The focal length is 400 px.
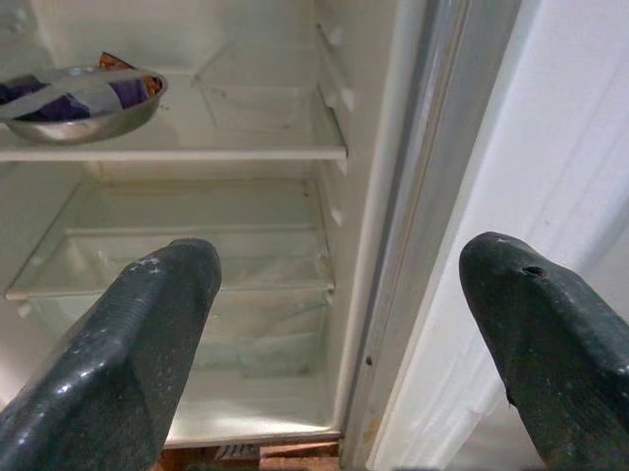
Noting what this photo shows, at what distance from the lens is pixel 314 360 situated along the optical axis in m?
0.63

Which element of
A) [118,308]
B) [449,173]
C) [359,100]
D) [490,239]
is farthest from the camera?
[359,100]

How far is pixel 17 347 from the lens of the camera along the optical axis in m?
0.48

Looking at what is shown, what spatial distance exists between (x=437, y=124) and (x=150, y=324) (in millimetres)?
199

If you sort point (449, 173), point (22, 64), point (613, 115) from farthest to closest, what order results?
point (22, 64) → point (449, 173) → point (613, 115)

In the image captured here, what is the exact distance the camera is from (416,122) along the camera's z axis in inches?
9.01

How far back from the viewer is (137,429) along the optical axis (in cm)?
6.4

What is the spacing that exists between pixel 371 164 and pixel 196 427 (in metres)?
0.49

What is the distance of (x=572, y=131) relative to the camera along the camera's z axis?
18.1 cm

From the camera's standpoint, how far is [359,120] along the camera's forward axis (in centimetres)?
30.8

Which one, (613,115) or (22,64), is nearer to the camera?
(613,115)

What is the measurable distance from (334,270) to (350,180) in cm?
14.2

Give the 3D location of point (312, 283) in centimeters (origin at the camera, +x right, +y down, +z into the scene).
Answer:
(-0.5, 5.8, 50.0)

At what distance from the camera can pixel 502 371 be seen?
0.277 ft

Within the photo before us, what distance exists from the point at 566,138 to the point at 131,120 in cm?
35.4

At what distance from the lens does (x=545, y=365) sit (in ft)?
0.23

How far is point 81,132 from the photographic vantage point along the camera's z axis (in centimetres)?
34.7

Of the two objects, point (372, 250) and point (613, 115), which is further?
point (372, 250)

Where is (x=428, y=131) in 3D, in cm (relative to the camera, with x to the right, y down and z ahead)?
(6.4, -6.0, 22.7)

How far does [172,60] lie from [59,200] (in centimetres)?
25.9

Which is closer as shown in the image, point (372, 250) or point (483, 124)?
point (483, 124)

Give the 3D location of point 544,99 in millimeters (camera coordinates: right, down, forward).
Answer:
(99, -59, 170)
